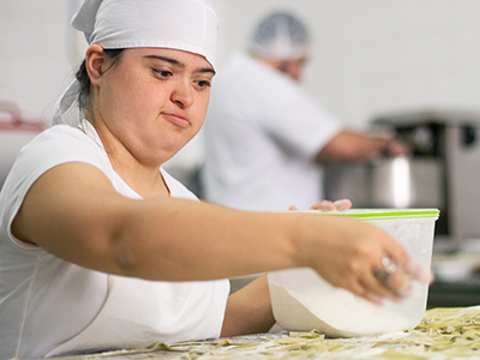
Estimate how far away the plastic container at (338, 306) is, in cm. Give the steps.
Edges: (268, 283), (428, 284)
Actual size: about 20.5 cm
Apparent size = sqrt((428 - 268)^2 + (284 - 283)^2) = 160 px
Focal length: about 660 px
Depth = focal length * actual size / apparent size = 660 * 20.5 / 160 = 84.6 cm
